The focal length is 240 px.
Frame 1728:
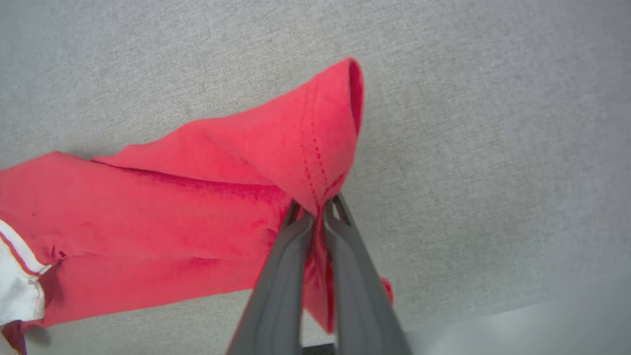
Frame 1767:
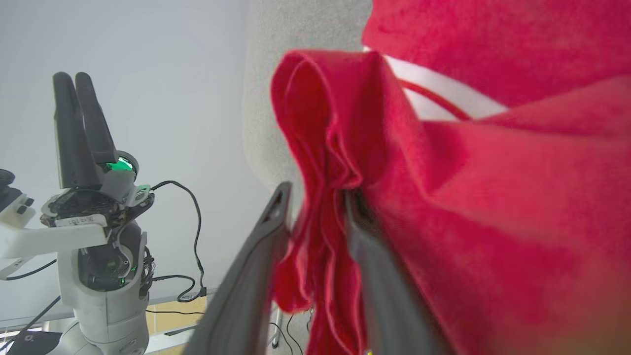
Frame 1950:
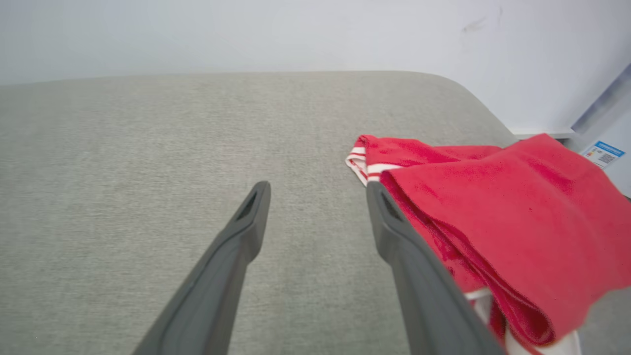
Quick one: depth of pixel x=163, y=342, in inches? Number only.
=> 2.1
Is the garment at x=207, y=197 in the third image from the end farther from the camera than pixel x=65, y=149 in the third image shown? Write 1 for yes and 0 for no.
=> 0
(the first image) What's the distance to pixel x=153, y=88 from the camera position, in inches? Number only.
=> 7.6
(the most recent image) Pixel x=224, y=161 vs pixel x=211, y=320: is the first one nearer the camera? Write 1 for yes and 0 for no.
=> 0
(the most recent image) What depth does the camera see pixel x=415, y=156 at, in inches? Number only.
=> 8.5
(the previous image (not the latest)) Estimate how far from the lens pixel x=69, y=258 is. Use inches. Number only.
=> 7.7
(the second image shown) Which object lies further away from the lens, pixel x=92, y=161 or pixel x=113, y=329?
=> pixel x=113, y=329
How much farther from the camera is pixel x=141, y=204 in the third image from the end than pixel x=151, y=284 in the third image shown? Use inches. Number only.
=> 1.1
